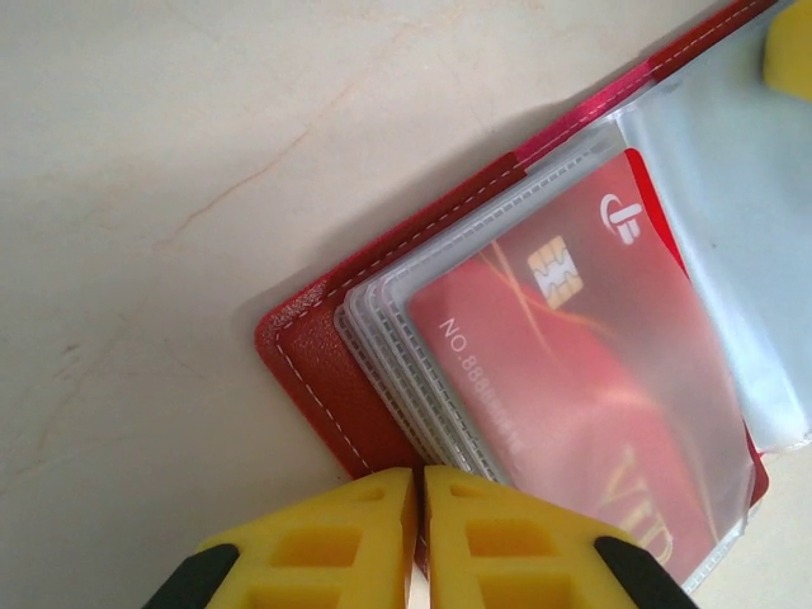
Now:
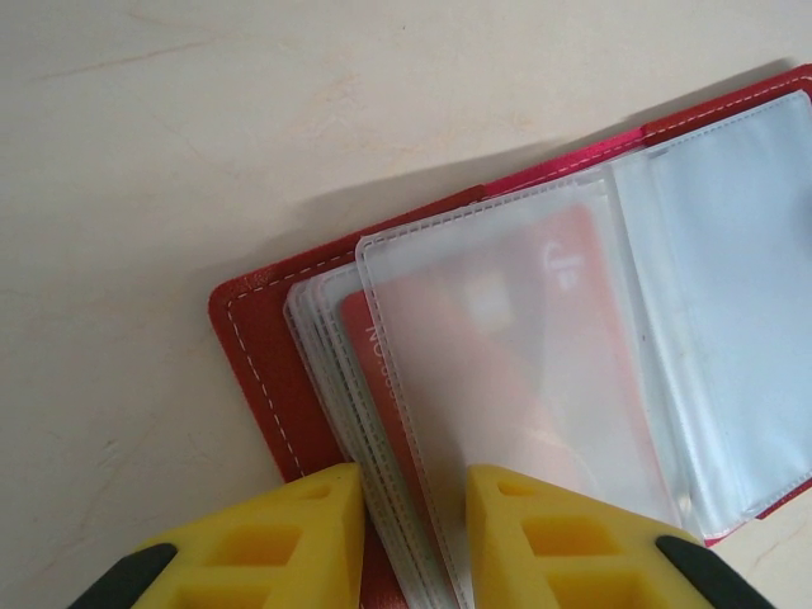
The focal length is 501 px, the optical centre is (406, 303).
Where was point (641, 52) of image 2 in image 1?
out of view
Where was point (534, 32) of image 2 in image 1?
out of view
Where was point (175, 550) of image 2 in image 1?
on the gripper
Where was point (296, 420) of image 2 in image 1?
moved
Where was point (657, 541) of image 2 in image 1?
on the gripper
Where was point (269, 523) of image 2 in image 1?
on the gripper
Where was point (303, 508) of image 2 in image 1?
on the gripper
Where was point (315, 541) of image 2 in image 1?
on the gripper
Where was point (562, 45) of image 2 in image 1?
out of view
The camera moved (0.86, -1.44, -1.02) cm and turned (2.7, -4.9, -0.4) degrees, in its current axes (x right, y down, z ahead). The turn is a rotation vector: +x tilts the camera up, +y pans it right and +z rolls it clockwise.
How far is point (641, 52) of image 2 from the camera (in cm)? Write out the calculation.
Same point in image 1: out of view, so can't triangulate
Depth ≈ 11.6 cm
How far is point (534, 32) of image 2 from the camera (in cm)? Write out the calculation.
Same point in image 1: out of view, so can't triangulate
Depth ≈ 10.7 cm
